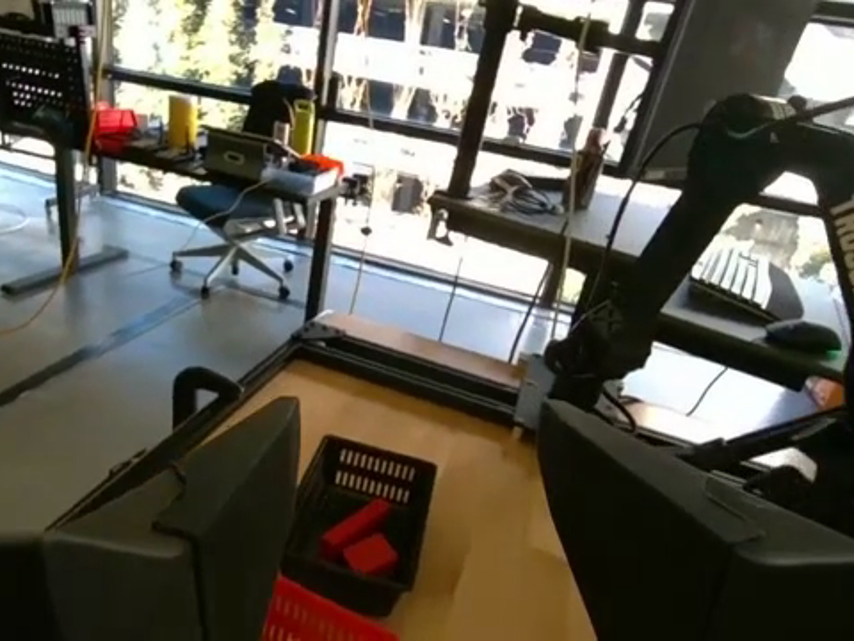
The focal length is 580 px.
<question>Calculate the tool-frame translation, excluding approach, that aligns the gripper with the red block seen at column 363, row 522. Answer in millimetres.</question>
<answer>Move 11 millimetres left and 277 millimetres down.</answer>
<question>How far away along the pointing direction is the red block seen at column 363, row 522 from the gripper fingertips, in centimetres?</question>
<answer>Roughly 31.6 centimetres.</answer>
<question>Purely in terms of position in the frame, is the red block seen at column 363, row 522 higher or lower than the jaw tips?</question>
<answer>The red block seen at column 363, row 522 is lower in the frame.</answer>
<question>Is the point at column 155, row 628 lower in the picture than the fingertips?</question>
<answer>Yes.</answer>
